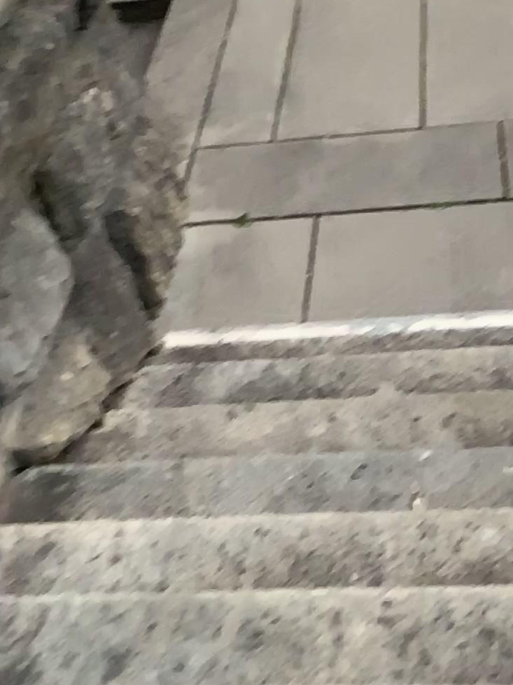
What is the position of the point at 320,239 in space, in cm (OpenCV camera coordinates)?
(28, -45, 484)

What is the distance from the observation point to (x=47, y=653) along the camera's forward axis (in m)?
2.56

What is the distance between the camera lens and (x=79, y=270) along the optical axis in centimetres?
380

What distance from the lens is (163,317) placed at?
14.8ft

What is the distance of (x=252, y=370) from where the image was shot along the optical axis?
407 centimetres

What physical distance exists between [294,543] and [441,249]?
2107 mm

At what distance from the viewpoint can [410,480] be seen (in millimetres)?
3042

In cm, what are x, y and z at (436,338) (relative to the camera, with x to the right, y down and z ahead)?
(67, -1, 411)

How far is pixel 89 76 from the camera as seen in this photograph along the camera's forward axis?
12.7ft

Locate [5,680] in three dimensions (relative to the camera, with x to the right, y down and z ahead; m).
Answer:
(-0.53, 0.71, 2.50)

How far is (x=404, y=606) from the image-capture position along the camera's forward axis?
8.28ft

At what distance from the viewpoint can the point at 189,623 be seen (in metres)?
2.59

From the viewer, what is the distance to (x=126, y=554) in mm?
2897
